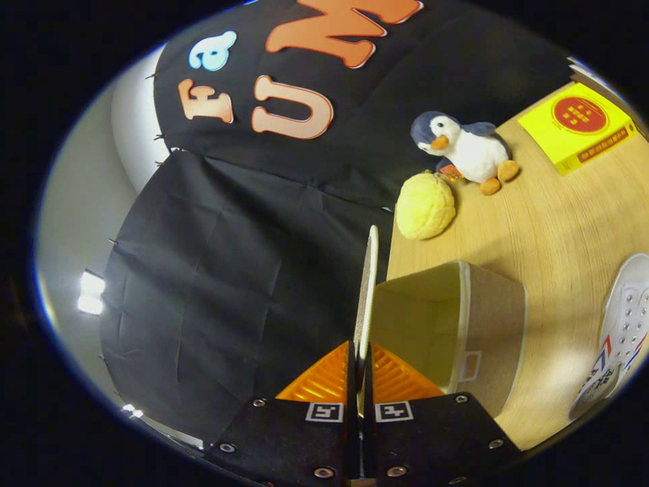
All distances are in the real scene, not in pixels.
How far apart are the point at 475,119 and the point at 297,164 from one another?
88.1 cm

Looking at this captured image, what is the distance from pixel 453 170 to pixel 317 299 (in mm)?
872

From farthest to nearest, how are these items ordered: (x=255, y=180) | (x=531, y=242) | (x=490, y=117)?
(x=255, y=180) → (x=490, y=117) → (x=531, y=242)

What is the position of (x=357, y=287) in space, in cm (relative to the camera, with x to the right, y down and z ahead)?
(16.8, 26.6, 113.1)

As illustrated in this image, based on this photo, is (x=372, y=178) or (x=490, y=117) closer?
(x=490, y=117)

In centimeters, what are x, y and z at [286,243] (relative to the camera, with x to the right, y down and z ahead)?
(-19.4, 0.1, 113.0)

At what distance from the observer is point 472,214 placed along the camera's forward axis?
42.2 centimetres

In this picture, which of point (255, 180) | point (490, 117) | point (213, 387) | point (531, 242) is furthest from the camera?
point (255, 180)

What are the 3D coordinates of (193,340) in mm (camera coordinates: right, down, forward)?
(-662, 519, 844)

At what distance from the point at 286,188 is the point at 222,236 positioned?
1.507 ft

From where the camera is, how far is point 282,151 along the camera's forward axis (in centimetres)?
103.3

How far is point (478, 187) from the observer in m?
0.420

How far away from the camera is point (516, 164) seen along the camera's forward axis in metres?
0.294

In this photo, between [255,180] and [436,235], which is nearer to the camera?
[436,235]

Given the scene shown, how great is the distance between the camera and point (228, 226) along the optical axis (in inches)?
43.21

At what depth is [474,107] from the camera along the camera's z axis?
436 millimetres

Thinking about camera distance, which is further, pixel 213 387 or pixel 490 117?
pixel 213 387

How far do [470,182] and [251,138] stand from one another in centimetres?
100.8

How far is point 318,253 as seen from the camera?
114.8cm

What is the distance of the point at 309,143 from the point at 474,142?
2.486ft

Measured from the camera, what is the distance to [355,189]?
1.149 m

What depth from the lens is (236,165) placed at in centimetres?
122.0

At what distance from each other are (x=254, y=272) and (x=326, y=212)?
512mm
